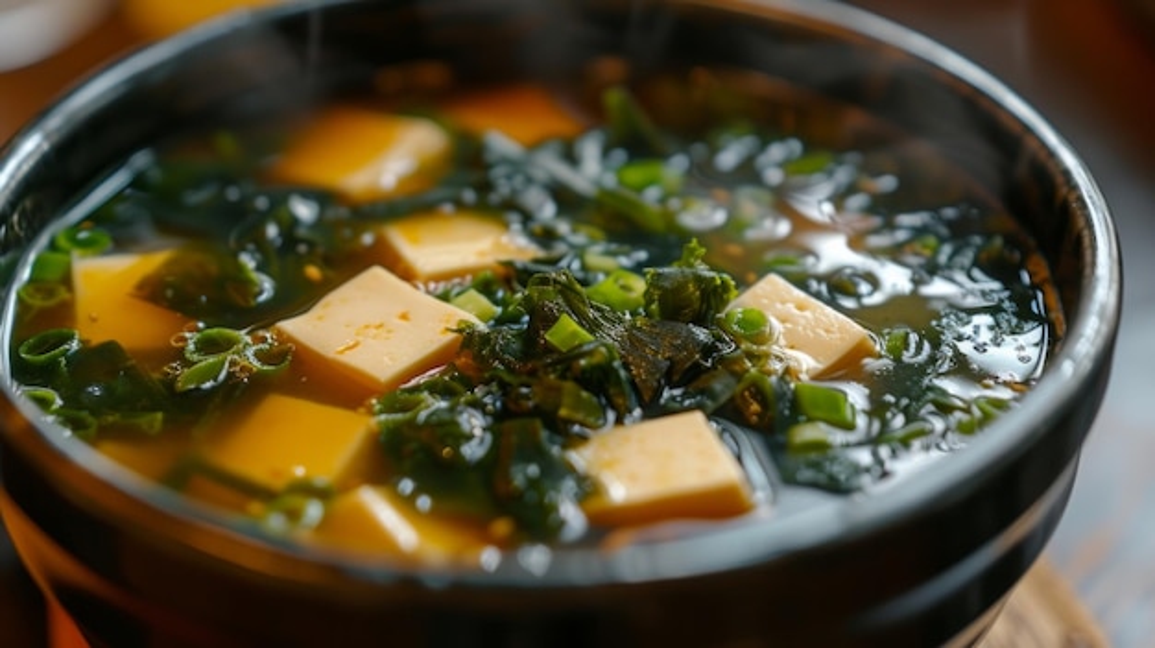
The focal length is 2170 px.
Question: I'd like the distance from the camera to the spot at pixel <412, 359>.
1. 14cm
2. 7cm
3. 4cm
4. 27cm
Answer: 4

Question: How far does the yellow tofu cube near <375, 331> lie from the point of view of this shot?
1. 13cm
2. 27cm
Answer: 2

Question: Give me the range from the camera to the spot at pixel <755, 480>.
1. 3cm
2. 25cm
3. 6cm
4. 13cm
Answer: 2

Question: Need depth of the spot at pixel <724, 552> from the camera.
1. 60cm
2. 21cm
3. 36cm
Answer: 2

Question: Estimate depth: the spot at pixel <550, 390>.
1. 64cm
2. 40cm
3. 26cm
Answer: 3

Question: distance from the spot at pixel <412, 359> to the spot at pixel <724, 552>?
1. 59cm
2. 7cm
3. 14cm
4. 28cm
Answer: 2

